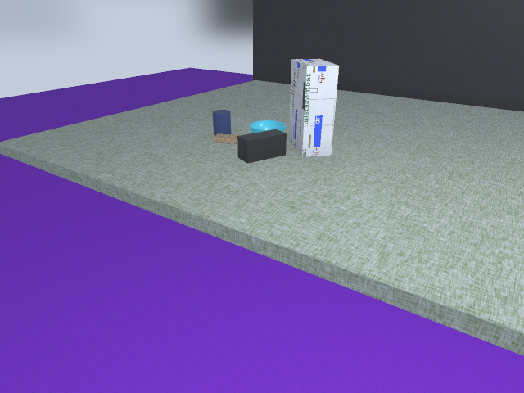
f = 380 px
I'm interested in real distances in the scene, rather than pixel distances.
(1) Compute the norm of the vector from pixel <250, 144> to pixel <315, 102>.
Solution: ~16.0 centimeters.
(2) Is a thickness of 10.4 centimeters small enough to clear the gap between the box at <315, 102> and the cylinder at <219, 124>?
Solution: Yes.
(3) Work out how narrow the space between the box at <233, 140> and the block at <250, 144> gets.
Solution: ~8.3 centimeters.
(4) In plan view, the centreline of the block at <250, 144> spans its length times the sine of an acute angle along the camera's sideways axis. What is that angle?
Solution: ~57°.
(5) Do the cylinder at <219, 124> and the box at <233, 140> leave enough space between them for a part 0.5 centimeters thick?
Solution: Yes.
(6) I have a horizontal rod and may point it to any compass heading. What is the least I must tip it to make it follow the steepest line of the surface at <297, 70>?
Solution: ~90°.
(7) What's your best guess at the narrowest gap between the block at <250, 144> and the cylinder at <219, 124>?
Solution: ~14.9 centimeters.
